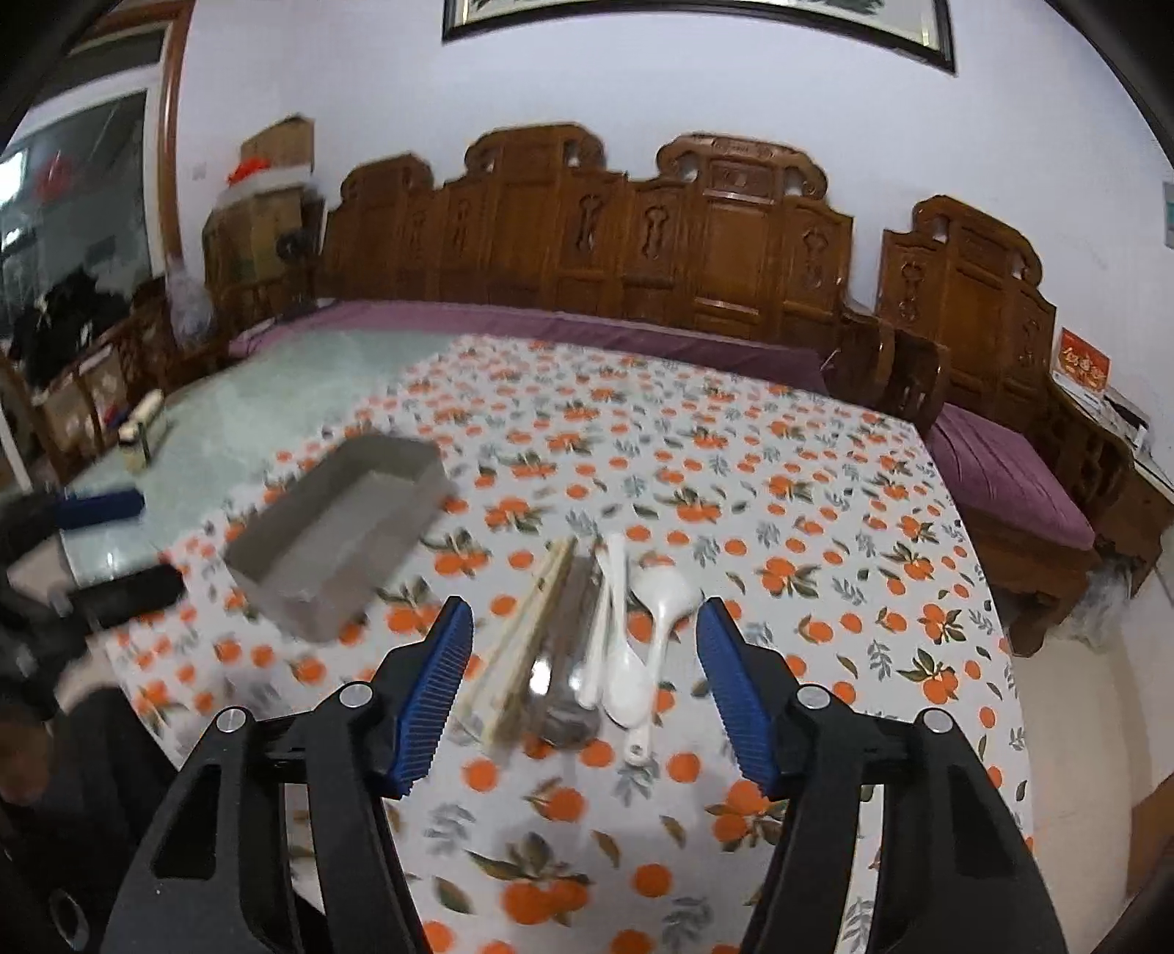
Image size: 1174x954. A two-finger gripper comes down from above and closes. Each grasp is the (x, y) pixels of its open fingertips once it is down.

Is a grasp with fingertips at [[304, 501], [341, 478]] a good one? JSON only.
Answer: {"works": false, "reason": "too_narrow"}

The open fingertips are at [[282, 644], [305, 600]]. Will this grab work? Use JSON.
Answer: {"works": true}

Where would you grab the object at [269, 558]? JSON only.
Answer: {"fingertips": [[248, 625], [280, 587]]}

